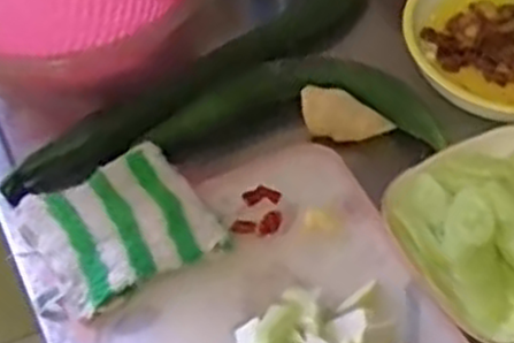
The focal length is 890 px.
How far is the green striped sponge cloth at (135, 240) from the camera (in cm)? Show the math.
Edges: (45, 265), (192, 187)
Real size ≈ 12.6 cm
Size in the image = √((192 − 45)² + (265 − 187)²) = 166 px
Depth = focal length × real size / size in the image = 890 × 12.6 / 166 = 67.6 cm
